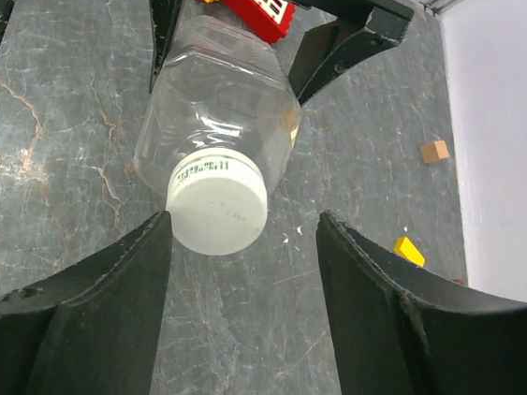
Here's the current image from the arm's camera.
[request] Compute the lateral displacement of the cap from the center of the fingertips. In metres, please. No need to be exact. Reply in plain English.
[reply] Relative to the jaws, the side-to-side position of the cap is 0.01 meters to the left.
